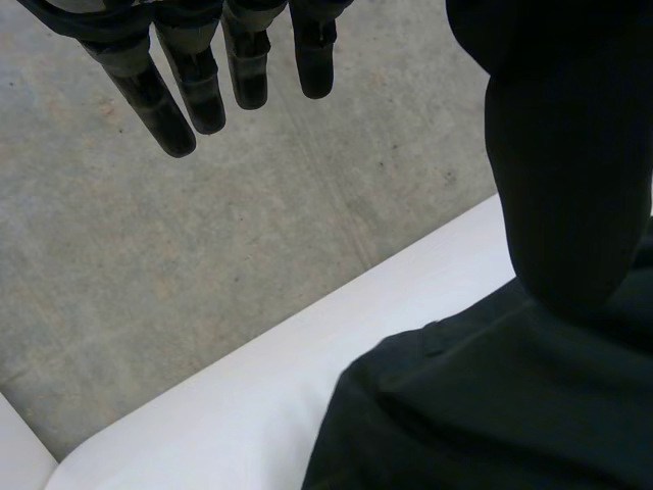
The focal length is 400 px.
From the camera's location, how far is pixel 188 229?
0.616 m

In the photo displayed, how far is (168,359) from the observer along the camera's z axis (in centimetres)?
62.8

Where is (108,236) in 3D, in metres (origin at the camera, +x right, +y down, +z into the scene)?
(-0.322, -0.018, 0.586)

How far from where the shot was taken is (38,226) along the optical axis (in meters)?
0.559

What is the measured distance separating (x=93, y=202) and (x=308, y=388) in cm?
41.1

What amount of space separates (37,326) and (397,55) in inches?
27.68

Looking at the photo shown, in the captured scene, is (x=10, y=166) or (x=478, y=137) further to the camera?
(x=478, y=137)

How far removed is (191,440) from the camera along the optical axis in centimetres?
45.0

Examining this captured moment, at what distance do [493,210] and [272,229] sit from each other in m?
0.373

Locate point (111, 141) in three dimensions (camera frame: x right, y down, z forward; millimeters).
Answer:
(-310, -154, 572)

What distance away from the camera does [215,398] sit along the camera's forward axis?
0.519 m

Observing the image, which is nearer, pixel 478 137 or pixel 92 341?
pixel 92 341

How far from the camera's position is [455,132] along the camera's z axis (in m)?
0.727

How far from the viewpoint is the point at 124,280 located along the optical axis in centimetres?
59.9

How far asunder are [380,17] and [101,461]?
0.774 m

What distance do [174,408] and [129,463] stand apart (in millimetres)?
91

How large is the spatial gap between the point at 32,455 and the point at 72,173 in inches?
15.50

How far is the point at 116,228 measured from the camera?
588 millimetres

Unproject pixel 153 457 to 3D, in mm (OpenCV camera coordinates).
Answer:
(-199, 240, 454)

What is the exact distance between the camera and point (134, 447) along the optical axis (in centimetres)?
50.2
